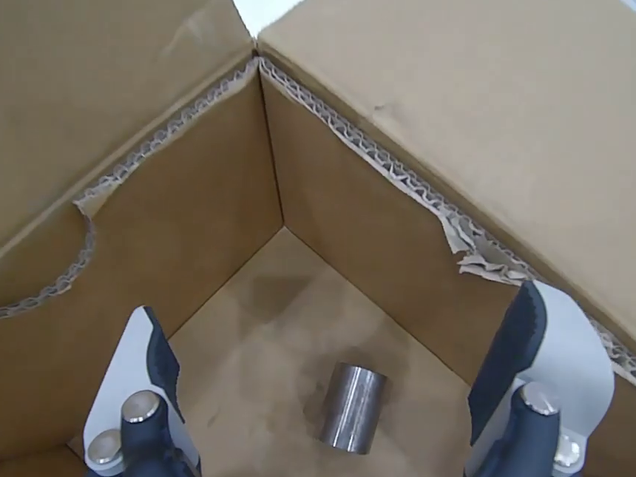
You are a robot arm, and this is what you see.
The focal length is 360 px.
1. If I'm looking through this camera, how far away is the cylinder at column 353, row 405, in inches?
About 8.8 in
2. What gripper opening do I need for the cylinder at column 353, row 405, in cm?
About 3.5 cm
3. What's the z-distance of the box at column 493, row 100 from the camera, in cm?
About 13.6 cm
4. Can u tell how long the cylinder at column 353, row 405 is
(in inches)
About 2.0 in
